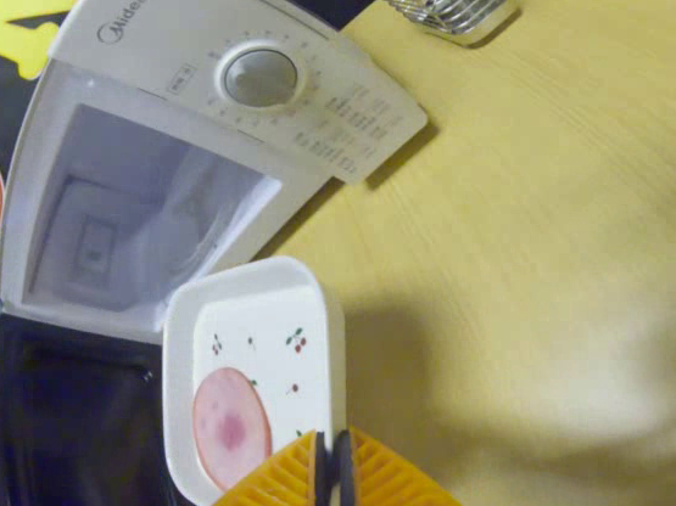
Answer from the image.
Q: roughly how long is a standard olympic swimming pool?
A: 50 metres
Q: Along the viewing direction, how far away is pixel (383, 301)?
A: about 26.3 centimeters
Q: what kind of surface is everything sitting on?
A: It's a light, yellowish wood-look tabletop.
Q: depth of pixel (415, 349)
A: about 23.1 centimeters
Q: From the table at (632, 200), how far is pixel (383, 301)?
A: about 17.6 centimeters
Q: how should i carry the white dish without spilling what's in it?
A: grip the rim firmly and keep it level
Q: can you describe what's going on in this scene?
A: An orange and black gripper is at the edge of a white dish with a cherry pattern, which has a flat, round pink item in it. Next to the dish is a white Midea microwave with a dial, and a shiny metal object sits near the top of the view. Everything is around a light wood-look table.
